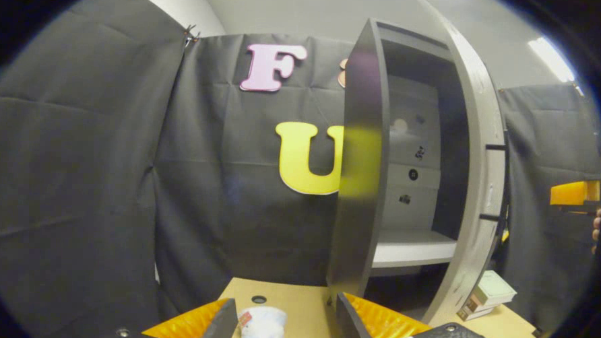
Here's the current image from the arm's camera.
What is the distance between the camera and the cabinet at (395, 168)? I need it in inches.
28.7 inches

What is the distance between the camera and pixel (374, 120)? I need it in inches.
18.7 inches

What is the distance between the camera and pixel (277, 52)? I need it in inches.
40.3 inches

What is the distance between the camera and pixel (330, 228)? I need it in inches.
35.3 inches

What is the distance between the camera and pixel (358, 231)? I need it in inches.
20.1 inches

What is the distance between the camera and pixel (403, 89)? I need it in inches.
29.6 inches

